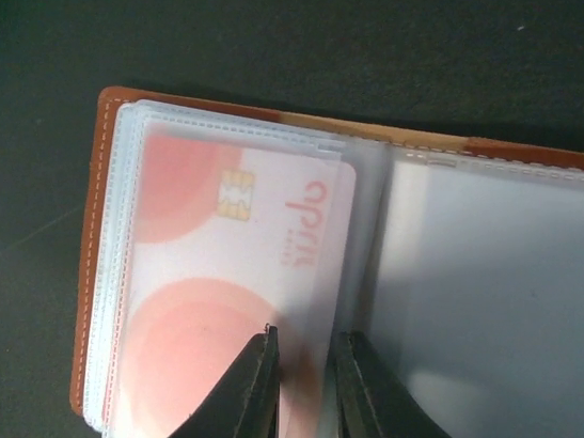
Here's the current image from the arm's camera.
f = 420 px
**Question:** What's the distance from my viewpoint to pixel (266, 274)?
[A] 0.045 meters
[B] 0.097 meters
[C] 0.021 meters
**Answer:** B

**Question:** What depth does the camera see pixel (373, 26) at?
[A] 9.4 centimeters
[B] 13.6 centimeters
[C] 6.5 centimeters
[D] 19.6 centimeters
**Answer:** A

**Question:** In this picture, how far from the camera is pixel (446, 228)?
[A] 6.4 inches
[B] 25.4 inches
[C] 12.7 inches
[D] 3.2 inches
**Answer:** D

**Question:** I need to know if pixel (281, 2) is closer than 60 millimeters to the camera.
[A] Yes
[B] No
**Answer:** B

